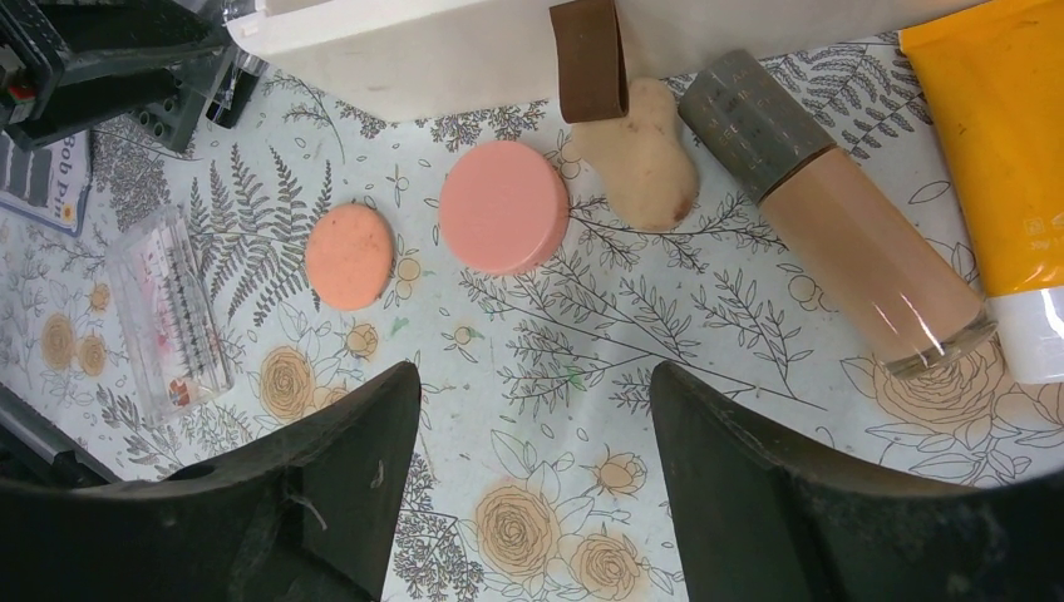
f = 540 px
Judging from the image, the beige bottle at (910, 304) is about 4.6 inches long.
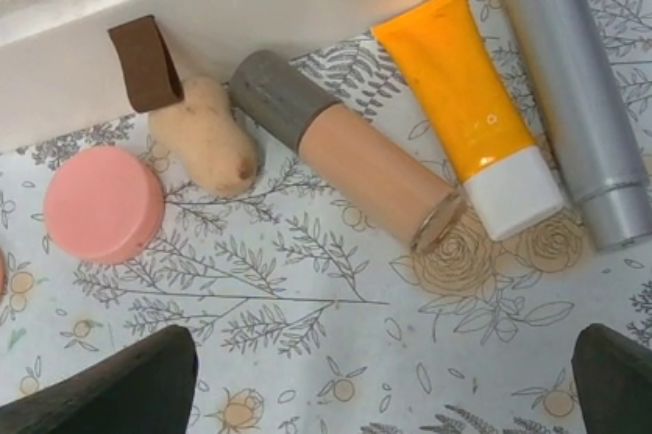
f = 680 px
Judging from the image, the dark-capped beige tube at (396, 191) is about 4.6 inches long.
